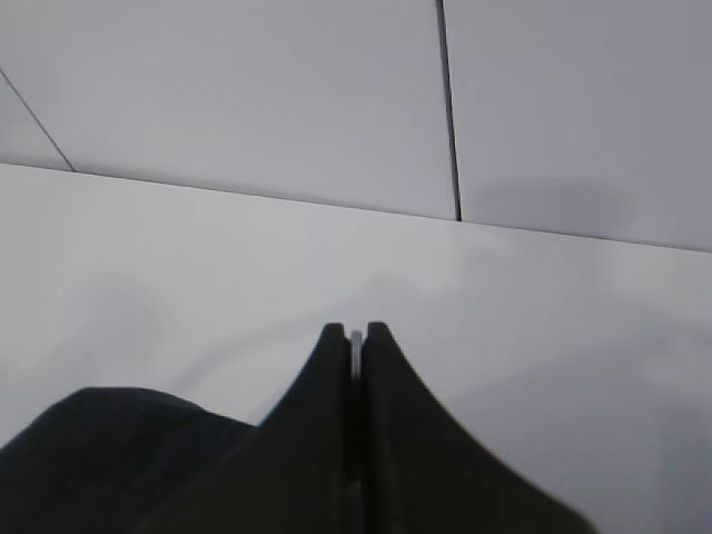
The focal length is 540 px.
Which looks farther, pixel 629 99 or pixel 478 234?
pixel 478 234

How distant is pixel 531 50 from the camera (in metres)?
0.30

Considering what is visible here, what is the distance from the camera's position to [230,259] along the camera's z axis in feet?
1.48

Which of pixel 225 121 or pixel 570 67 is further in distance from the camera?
pixel 225 121

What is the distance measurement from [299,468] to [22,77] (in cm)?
54.6

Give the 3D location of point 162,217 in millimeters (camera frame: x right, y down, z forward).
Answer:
(-179, -27, 502)

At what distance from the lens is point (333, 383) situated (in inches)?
3.64

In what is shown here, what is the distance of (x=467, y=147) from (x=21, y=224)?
0.43 metres

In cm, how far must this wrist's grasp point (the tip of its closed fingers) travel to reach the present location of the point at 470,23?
24.3

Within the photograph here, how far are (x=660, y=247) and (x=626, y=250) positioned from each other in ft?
0.07

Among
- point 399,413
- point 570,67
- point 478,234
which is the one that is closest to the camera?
point 399,413

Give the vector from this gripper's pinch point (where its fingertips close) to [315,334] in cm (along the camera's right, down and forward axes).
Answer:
(-2.9, 3.7, 26.6)

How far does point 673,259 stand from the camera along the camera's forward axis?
367 millimetres

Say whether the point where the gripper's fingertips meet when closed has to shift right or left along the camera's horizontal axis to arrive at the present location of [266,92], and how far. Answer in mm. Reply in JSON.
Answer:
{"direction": "left", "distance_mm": 66}

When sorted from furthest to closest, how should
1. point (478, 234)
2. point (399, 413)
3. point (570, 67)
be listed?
point (478, 234)
point (570, 67)
point (399, 413)

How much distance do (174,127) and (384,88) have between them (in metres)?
0.21

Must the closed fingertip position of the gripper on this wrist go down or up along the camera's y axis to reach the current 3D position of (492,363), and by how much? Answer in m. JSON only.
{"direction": "down", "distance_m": 0.048}

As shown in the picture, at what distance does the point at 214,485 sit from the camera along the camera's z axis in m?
0.07

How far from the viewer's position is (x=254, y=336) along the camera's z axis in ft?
1.30

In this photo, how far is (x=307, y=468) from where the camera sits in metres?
0.07

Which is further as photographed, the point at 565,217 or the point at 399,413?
the point at 565,217

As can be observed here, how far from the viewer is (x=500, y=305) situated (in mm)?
372

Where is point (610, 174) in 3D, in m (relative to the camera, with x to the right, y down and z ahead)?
(0.160, -0.046, 0.348)

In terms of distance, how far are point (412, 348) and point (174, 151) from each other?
290 millimetres

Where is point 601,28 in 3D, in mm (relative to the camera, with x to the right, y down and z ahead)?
(123, -111, 280)

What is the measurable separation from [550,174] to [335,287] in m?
0.17

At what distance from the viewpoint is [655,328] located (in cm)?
33.8
